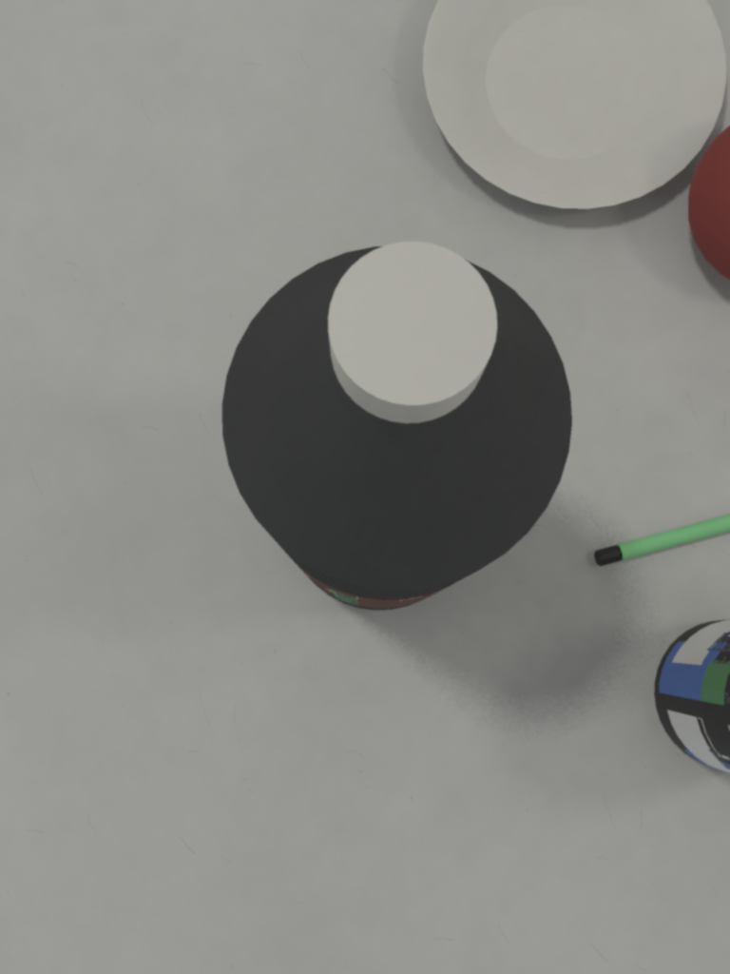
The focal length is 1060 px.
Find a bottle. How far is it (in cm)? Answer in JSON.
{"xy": [395, 421], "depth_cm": 20.1}
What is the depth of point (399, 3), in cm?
53.1
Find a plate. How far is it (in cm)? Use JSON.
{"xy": [575, 92], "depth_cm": 52.1}
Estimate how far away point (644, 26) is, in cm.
52.2
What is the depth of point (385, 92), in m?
0.525
